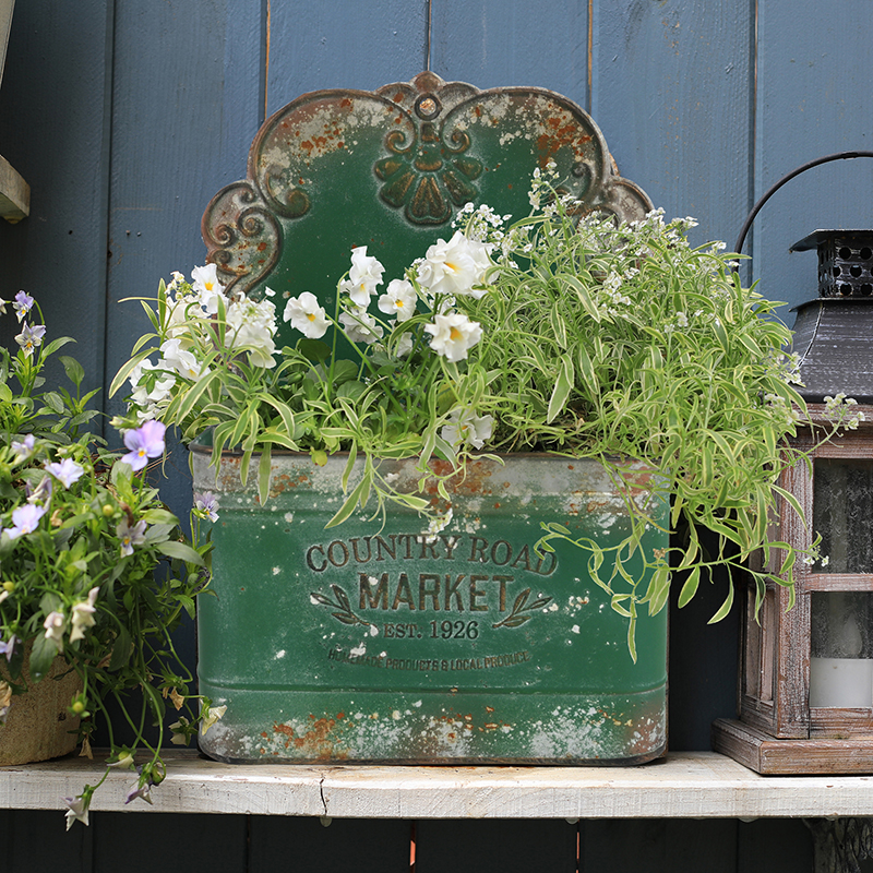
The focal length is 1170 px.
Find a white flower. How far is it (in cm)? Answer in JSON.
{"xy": [454, 265], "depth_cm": 69.2}
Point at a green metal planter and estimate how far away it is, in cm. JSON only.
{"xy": [421, 623], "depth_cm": 73.8}
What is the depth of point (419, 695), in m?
0.738
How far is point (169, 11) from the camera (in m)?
0.904
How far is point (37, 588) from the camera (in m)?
0.666
